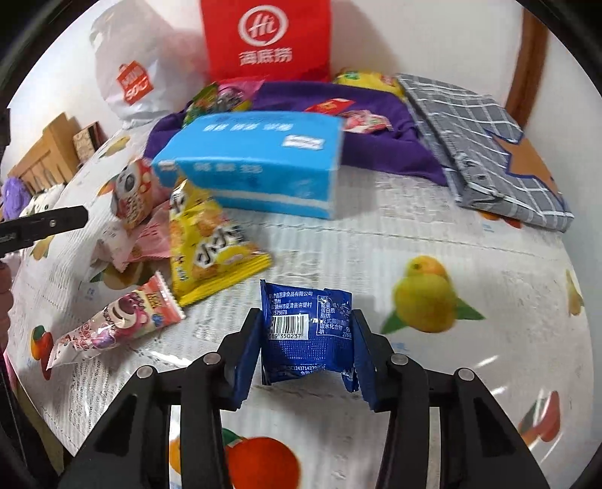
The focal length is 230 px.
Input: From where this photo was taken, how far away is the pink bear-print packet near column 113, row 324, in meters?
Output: About 0.104 m.
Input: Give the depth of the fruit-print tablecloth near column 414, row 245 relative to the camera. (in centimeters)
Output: Its depth is about 17.2 cm.
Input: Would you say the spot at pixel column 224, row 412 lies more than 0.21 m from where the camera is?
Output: no
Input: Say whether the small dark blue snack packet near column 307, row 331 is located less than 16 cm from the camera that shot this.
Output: yes
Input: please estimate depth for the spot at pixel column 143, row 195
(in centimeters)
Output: Its depth is about 16.5 cm.
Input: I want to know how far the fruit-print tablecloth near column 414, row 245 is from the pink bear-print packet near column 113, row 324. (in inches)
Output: Roughly 8.9 in.
